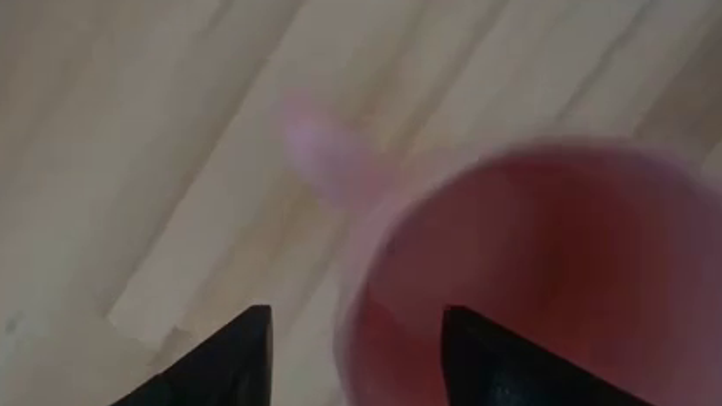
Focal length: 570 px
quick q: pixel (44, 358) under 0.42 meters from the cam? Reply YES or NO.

YES.

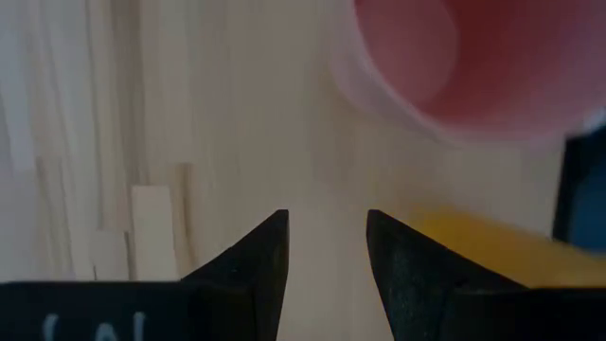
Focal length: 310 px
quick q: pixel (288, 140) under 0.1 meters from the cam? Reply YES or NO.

NO.

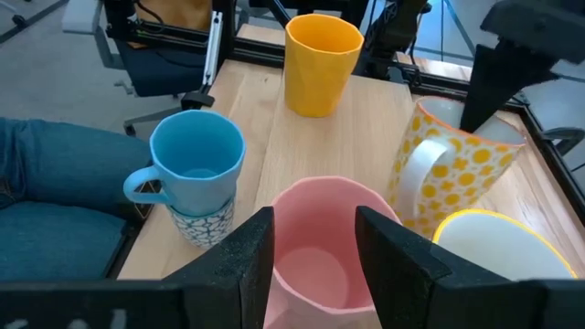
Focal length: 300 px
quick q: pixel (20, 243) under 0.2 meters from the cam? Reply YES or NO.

NO.

